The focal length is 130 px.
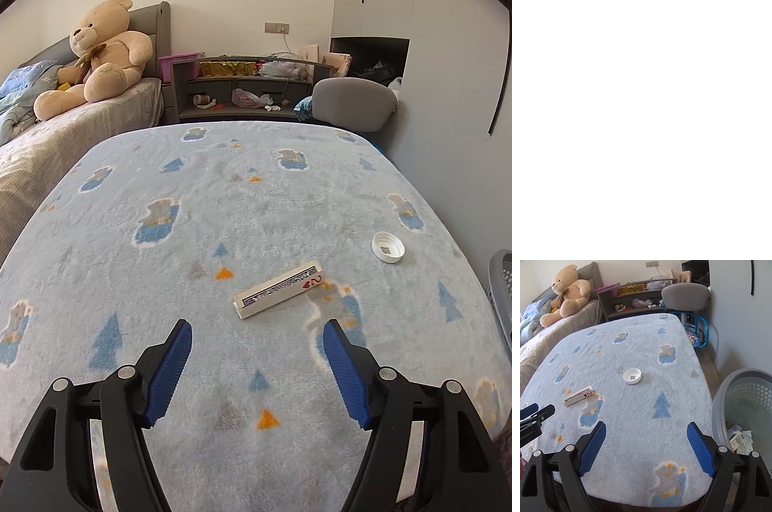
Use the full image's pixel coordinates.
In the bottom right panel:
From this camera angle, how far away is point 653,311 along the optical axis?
1104 millimetres

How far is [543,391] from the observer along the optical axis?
1.053 ft

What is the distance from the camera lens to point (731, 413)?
307 millimetres

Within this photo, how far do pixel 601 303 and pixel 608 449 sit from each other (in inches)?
52.27

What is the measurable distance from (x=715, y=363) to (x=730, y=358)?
24.8cm

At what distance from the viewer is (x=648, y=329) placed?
0.436 m

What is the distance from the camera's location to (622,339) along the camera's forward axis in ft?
1.371

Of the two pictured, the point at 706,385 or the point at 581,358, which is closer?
the point at 706,385

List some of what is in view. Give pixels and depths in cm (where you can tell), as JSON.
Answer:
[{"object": "table already held paper scraps", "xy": [741, 441], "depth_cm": 26.1}, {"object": "laundry basket", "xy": [769, 429]}]

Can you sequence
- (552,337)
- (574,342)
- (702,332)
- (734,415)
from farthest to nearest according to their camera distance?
(702,332), (552,337), (574,342), (734,415)

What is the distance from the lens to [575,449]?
6.7cm

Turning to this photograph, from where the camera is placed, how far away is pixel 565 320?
82.7 cm

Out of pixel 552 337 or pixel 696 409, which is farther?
pixel 552 337

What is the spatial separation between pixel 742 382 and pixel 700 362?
0.746 metres

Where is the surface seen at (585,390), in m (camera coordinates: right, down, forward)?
(-0.138, 0.008, 0.266)

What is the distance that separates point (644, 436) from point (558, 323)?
4.072ft

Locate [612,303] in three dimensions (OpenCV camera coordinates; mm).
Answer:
(-415, -1015, 1251)

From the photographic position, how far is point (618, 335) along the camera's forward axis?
44.8 cm
